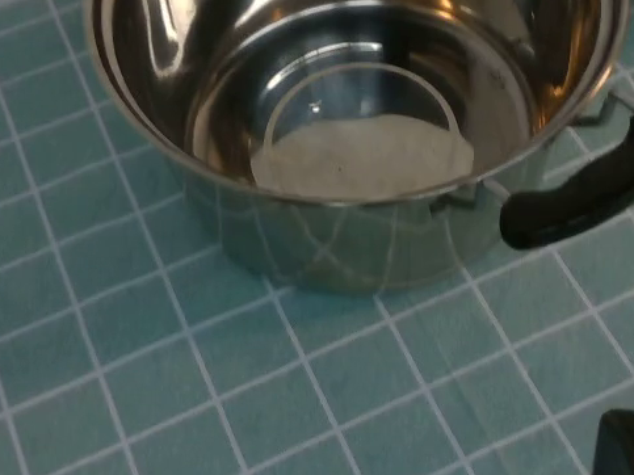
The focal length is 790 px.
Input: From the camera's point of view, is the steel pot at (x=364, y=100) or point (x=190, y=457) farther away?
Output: the steel pot at (x=364, y=100)
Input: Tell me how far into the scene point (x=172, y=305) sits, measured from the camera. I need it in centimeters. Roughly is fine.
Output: about 42cm
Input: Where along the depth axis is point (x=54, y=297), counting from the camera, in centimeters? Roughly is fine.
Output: about 43cm
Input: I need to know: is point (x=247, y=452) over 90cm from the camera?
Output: no
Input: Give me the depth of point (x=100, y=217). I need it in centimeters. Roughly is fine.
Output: about 45cm
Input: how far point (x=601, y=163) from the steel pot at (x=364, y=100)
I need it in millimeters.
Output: about 210mm
